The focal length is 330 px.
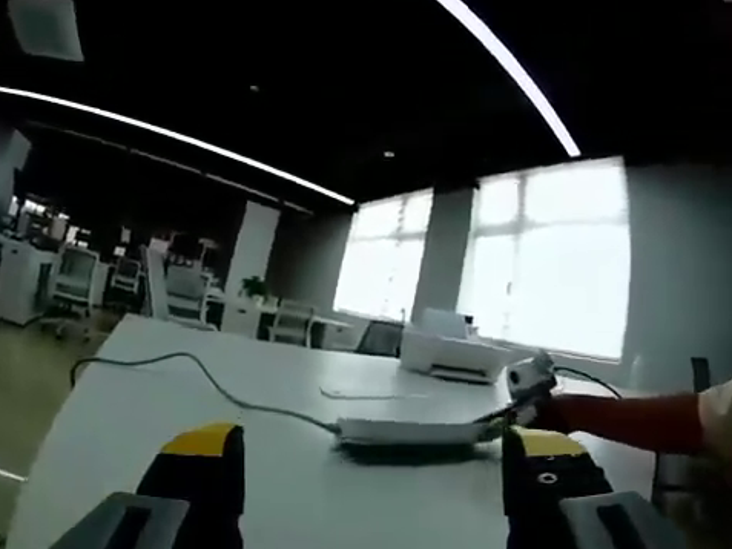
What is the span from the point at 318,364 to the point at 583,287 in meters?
2.469

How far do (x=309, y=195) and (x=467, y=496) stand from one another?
5817mm

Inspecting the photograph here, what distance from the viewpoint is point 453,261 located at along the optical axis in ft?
11.340

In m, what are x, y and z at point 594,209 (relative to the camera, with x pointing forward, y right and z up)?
(2.347, 2.073, 0.605)

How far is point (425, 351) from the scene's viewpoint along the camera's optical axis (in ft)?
3.927

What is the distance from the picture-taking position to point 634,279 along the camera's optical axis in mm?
1963

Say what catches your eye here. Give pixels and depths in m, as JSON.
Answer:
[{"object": "table", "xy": [315, 528], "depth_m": 0.188}]

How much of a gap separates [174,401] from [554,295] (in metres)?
2.925

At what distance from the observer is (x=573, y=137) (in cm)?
205.7

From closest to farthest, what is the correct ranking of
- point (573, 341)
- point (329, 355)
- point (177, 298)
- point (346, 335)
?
1. point (329, 355)
2. point (573, 341)
3. point (177, 298)
4. point (346, 335)

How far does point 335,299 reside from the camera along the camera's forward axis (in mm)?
5126

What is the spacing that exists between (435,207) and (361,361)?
3.066 meters

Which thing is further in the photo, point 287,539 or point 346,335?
point 346,335

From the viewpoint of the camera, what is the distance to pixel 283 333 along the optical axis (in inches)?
131.72

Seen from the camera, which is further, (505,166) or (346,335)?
(346,335)

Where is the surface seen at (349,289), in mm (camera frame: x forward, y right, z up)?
(4923, -257, -222)

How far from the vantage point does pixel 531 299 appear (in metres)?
2.699

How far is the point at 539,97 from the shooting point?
1.774 meters
